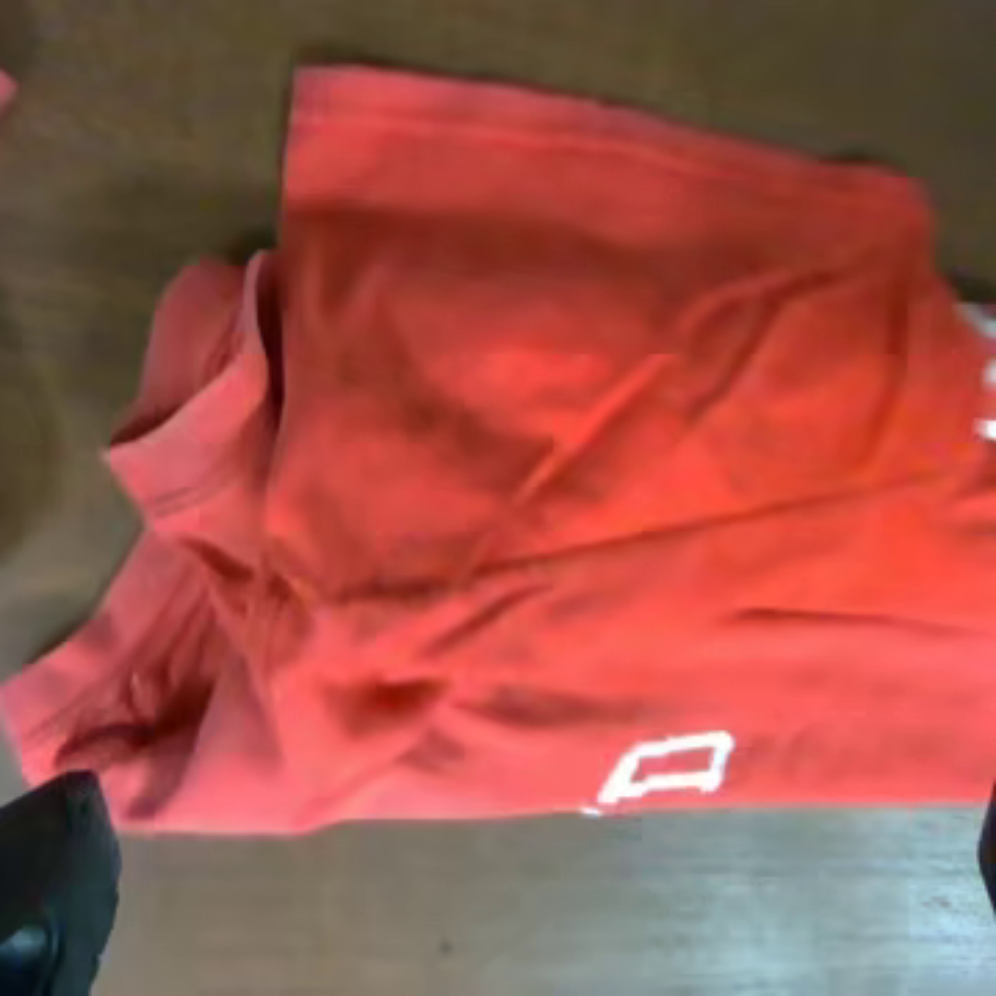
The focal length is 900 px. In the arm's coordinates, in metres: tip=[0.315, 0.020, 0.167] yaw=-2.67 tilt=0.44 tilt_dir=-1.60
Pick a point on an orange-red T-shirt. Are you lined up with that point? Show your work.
Orange-red T-shirt: at (659, 521)
Where the gripper would land: (436, 604)
Offset right in the image ≈ 0.063 m
Offset up in the image ≈ 0.017 m
Image right, in the arm's axes = (cos(yaw), sin(yaw)) = (cos(-2.67), sin(-2.67)) = (-0.891, -0.454)
Image up, in the arm's axes = (-sin(yaw), cos(yaw)) = (0.454, -0.891)
Move = offset right * image right + offset up * image up = 0.063 * (-0.891, -0.454) + 0.017 * (0.454, -0.891) = (-0.048, -0.044) m
Target = tip + move = (0.315, 0.020) + (-0.048, -0.044) = (0.267, -0.024) m
Length of the move = sqrt((-0.048)^2 + (-0.044)^2) = 0.065 m
Lined up (within 0.02 m)? 0.065 >= 0.02, so no
